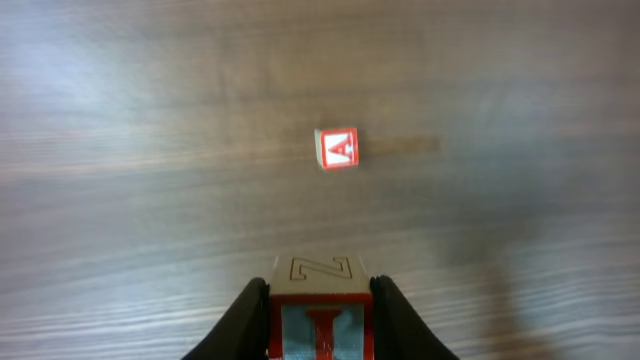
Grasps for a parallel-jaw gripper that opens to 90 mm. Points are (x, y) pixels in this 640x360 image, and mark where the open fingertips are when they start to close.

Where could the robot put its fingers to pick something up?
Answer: [[304, 149], [363, 140]]

